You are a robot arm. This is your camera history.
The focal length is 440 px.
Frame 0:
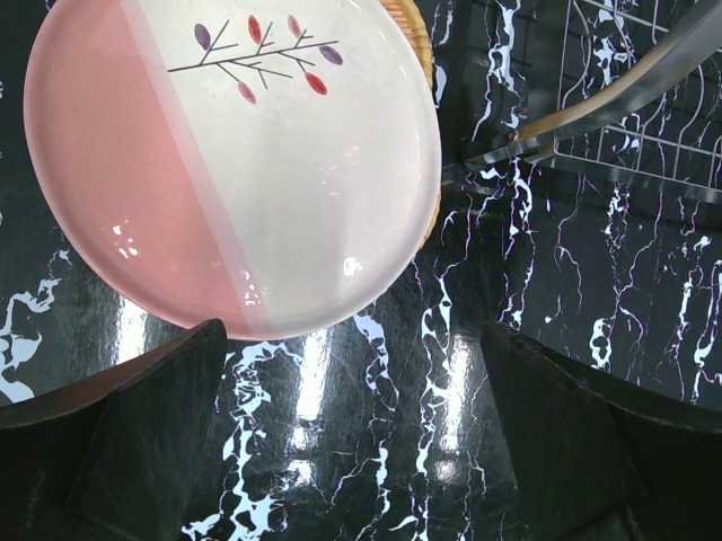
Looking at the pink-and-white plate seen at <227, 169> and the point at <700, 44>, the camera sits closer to the point at <700, 44>.
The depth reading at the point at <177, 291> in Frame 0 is 8.5 inches.
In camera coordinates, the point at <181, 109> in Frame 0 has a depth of 8.5 inches.
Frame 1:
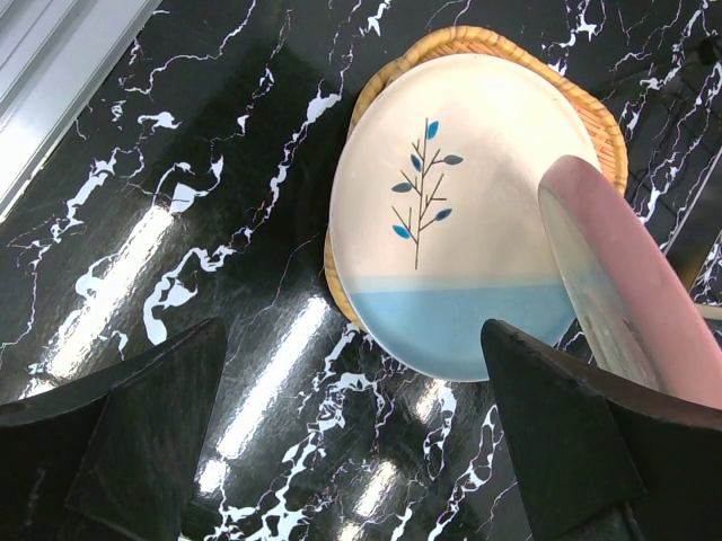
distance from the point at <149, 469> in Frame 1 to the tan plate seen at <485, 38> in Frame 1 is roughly 11.6 inches
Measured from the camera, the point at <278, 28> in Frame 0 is 9.1 inches away.
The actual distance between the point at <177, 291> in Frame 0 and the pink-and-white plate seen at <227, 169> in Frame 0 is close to 2.6 inches.
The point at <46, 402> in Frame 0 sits 3.1 inches from the camera.
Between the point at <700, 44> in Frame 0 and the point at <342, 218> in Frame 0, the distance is 6.9 inches.
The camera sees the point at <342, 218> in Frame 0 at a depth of 9.7 inches.
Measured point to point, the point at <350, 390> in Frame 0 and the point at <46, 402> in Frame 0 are 10.0 inches apart.
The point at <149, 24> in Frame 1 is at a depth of 10.3 inches.
